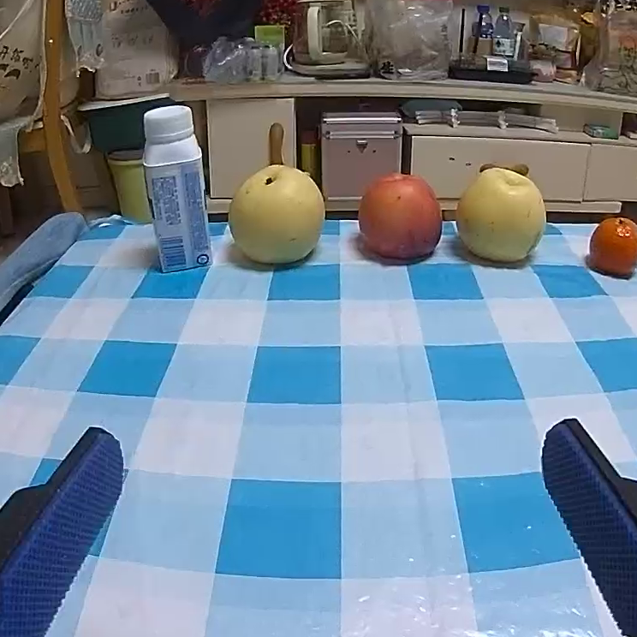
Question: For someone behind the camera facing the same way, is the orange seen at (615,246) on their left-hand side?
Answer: no

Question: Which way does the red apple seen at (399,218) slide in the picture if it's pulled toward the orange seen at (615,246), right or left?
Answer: right

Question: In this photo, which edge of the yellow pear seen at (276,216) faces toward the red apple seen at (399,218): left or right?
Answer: right

